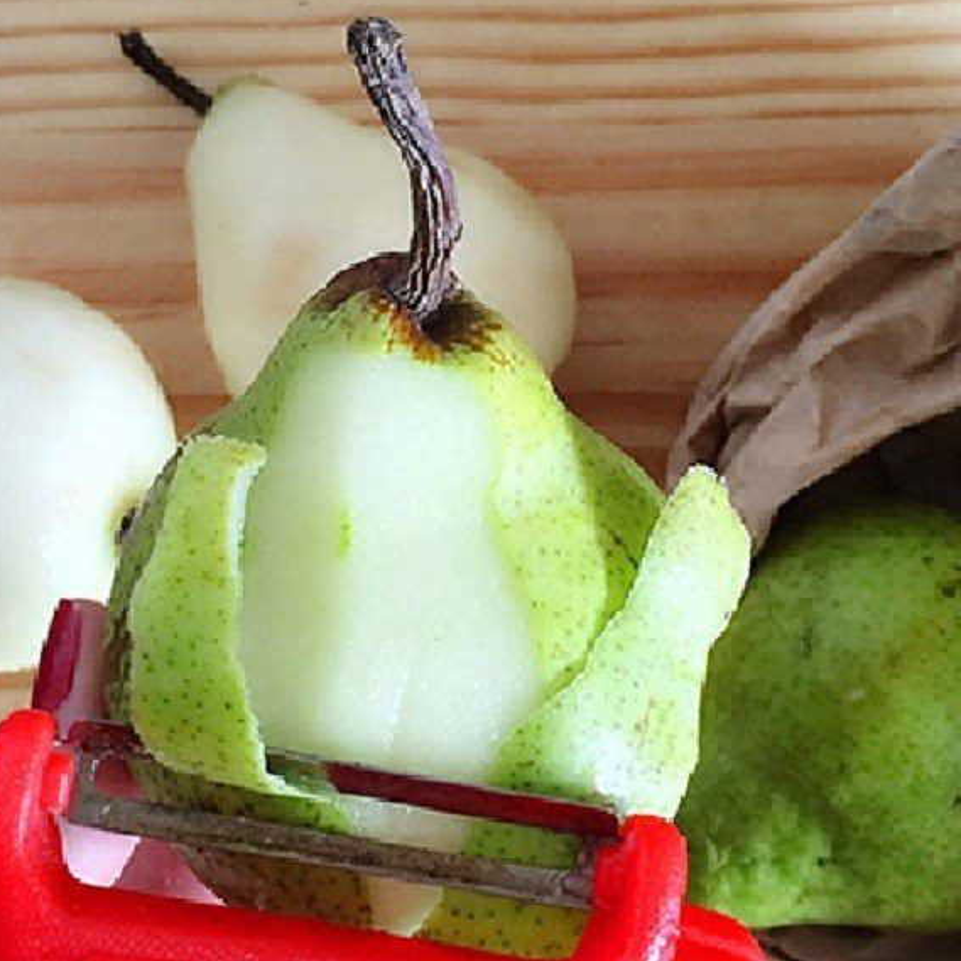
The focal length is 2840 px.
Operator: Does the partially peeled pear at column 416, row 580 measure wider than 3 centimeters across? Yes or no?
Robot: Yes.
Operator: Can you tell me whether the dark brown pear stem at column 418, row 159 or the peeler metal blade is the bigger object?
Robot: peeler metal blade
Operator: What's the range from the camera to the peeler metal blade? [cm] Number only.
Robot: 30.5
Operator: Looking at this picture, how long is the partially peeled pear at column 416, row 580? [cm] Number only.
Robot: 10.2
